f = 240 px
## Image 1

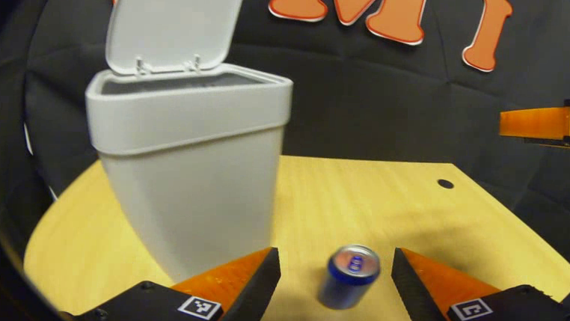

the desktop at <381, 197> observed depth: 534 mm
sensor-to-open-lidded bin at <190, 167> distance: 211 mm
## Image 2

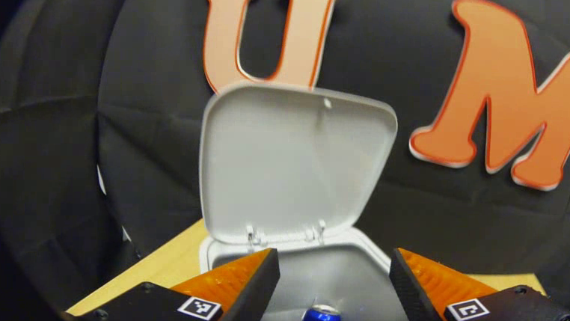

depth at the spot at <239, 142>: 217 mm
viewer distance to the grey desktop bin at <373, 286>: 297 mm
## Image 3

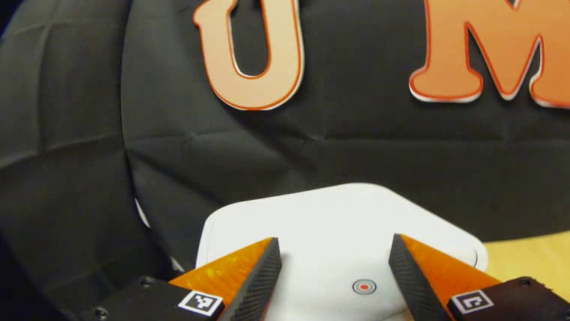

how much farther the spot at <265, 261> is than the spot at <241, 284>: 29 mm
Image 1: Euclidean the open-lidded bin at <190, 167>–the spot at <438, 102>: 635 mm
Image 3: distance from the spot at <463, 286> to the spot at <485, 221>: 472 mm
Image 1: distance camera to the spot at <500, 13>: 333 mm
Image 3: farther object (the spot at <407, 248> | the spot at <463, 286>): the spot at <407, 248>
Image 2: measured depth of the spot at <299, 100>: 209 mm
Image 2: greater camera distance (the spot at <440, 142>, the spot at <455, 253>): the spot at <455, 253>
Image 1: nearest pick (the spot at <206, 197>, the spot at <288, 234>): the spot at <206, 197>
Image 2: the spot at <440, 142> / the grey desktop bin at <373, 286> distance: 287 mm
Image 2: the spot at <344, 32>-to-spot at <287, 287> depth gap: 62 mm
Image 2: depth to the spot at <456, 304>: 57 mm
